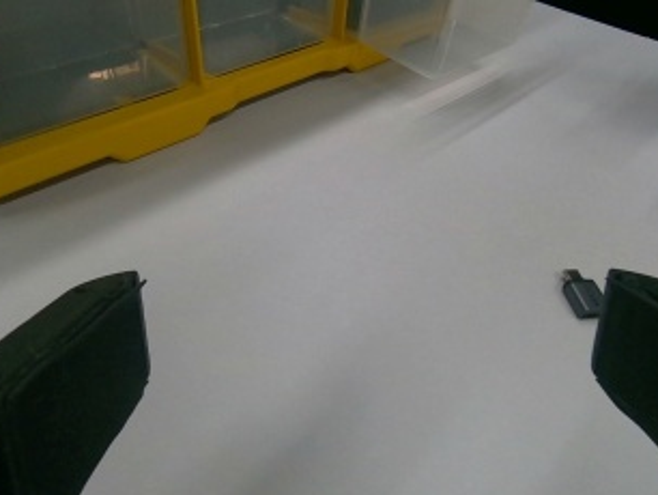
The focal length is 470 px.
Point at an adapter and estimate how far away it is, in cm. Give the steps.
Location: (581, 293)
Edges: (566, 300), (597, 285)
Apparent span = sqrt((597 - 566)**2 + (300 - 285)**2) = 34 px
Physical span ~ 1.6 cm
Depth = focal length * physical span / apparent span = 470 * 1.6 / 34 = 22.1 cm
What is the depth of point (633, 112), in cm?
35.0
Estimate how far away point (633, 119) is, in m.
0.343
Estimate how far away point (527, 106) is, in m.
0.345
